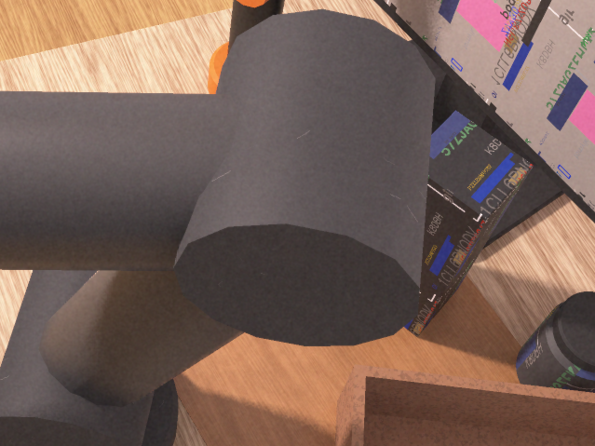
Need to know the nearer one: the surface at (540, 401) or the surface at (173, 201). Format: JSON
Answer:
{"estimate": "surface at (173, 201)"}
depth from camera for the jar at pixel (579, 344)
In inches, please. Format: JSON
Answer:
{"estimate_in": 26.7}
which one is more distant the surface at (514, 331) or the surface at (367, 260)
Format: JSON
Answer:
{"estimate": "surface at (514, 331)"}
Which object has the greater depth, the surface at (202, 378) or the surface at (0, 150)? Format: JSON
Answer:
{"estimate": "surface at (202, 378)"}
